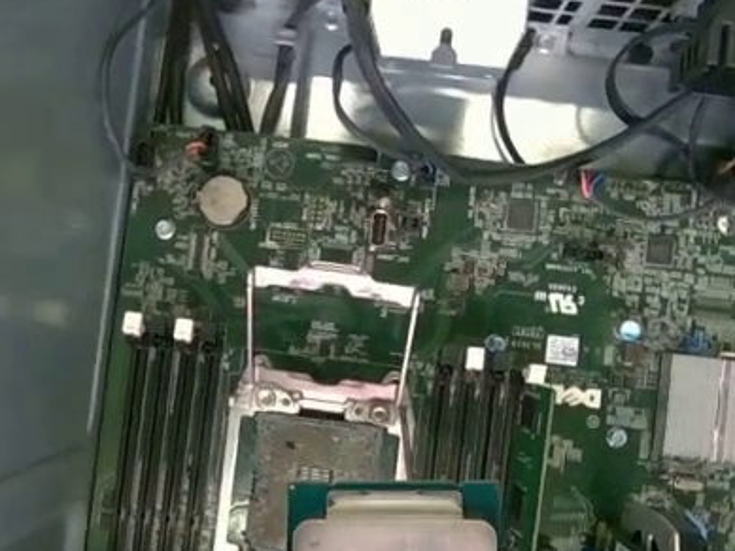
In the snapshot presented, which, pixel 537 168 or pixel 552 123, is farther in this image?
pixel 552 123

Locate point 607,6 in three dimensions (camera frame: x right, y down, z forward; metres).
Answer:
(0.095, -0.106, 0.300)

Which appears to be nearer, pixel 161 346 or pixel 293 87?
pixel 161 346

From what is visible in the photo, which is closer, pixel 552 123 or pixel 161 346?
pixel 161 346

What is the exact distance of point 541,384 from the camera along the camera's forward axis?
0.285m

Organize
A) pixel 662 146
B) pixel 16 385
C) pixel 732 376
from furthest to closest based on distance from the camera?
pixel 662 146 → pixel 732 376 → pixel 16 385

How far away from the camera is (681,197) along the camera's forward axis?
311mm

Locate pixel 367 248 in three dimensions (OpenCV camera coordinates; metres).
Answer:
(0.000, -0.011, 0.311)

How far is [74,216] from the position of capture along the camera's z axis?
0.264m

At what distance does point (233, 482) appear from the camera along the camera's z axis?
302 millimetres

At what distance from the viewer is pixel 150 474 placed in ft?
0.994

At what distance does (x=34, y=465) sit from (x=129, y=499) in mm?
60

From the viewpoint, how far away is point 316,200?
1.024ft

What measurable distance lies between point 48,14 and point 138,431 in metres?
0.164

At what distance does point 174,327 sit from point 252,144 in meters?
0.082

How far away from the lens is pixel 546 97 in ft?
1.076

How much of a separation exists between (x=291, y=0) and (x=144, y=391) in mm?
178

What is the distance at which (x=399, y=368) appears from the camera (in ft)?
1.007

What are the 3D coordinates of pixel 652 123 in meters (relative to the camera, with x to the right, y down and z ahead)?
(0.111, -0.059, 0.294)

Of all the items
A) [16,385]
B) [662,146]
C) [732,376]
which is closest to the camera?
[16,385]

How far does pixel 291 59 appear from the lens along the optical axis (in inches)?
13.04

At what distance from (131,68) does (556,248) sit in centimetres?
18.8

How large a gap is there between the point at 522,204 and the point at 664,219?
58 mm
